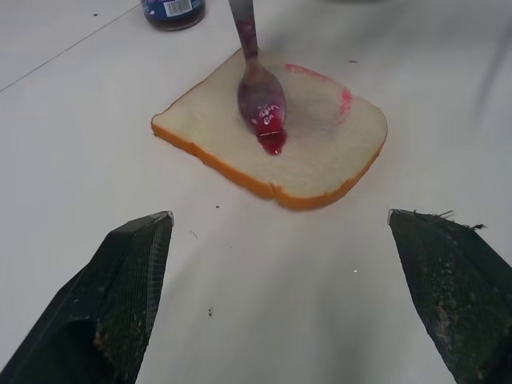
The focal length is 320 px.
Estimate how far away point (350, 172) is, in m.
0.18
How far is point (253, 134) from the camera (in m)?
0.20
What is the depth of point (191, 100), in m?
0.22
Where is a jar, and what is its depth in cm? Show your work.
Pixel: (170, 15)
Endpoints: (145, 15), (204, 15)
Span in the image = 204 − 145 = 59 px
Real span ≈ 5.3 cm
Depth = focal length × real span ÷ span in the image = 320 × 5.3 ÷ 59 = 28.7 cm
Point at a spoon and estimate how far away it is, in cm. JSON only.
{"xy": [262, 104], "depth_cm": 18.9}
